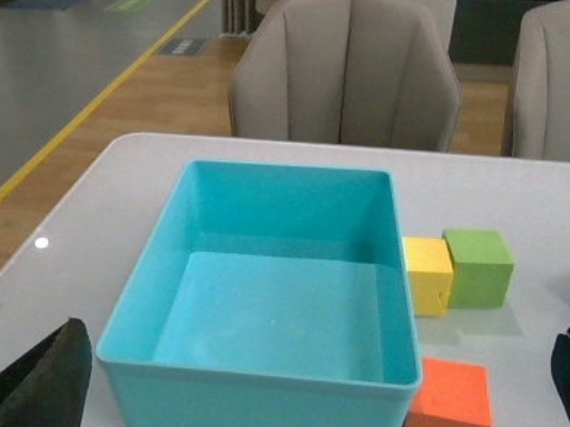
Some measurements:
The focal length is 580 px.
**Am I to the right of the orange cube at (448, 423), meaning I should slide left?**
Nope

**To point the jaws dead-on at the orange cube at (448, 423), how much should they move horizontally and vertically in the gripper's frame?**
Right 0.13 meters; down 0.28 meters

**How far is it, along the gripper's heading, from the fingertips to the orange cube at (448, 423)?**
About 0.23 meters

